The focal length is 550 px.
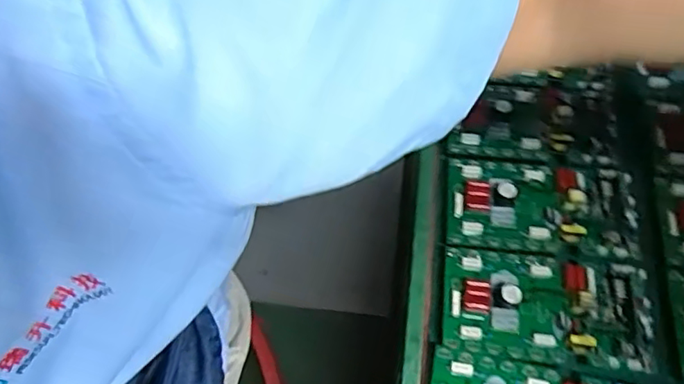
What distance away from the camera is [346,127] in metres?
0.233

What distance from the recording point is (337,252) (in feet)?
3.892

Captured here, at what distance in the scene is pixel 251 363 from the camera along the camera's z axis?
3.221 feet

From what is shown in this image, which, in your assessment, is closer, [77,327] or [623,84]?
[77,327]

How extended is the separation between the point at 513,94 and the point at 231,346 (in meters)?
0.506

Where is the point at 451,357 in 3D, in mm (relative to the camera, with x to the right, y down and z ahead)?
(118, 179, 596)

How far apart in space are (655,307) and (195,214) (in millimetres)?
585

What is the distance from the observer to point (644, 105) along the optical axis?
2.500 feet

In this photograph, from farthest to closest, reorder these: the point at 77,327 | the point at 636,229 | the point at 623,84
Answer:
the point at 623,84, the point at 636,229, the point at 77,327

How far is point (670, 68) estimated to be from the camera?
775 mm

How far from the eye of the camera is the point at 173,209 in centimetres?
21.8

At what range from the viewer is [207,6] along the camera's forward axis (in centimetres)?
19.3

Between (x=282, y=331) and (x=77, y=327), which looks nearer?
(x=77, y=327)

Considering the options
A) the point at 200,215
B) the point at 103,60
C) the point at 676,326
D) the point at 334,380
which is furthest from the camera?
the point at 334,380

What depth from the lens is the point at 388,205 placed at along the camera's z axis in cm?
116.8

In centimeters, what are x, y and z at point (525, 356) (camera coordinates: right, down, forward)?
(19.9, 17.8, 59.8)

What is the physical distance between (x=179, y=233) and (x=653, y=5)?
8.53 inches

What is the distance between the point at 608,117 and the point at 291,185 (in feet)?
2.135

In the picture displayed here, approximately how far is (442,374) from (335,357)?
1.815ft

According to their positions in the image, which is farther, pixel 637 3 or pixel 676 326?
pixel 676 326

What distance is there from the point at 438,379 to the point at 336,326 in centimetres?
55.4

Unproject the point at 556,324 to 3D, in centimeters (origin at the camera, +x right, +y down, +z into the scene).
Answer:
(23.8, 14.6, 61.2)

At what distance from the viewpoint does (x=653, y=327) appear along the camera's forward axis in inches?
23.98
